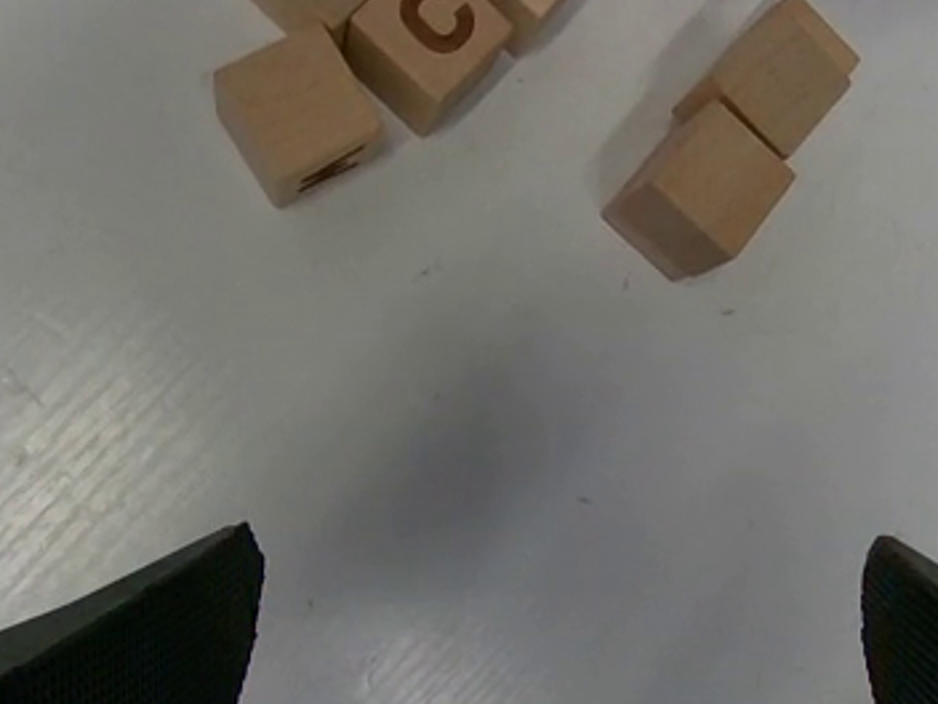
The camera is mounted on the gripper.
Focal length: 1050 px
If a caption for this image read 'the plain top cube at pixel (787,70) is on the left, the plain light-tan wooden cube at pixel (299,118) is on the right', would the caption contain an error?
Yes
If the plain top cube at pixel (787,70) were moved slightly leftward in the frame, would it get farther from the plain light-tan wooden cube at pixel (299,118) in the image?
No
